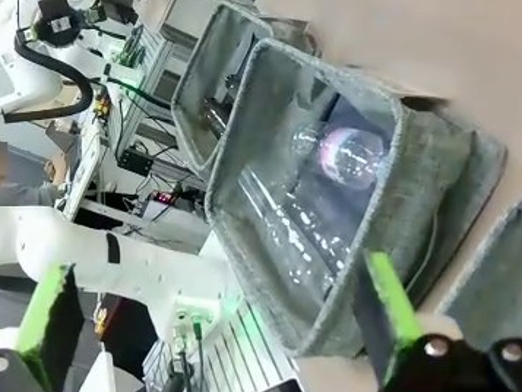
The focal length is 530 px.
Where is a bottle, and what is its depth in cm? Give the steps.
Position in the image: (347, 155)
Edge pixels: (328, 175), (344, 128)
Size in pixels = sqrt((344 - 328)^2 + (175 - 128)^2) = 50 px
Physical size: about 5.4 cm
Depth = focal length * physical size / size in pixels = 530 * 5.4 / 50 = 57.2 cm
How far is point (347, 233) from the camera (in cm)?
50.3
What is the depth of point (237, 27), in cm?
92.2
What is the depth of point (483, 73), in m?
0.415
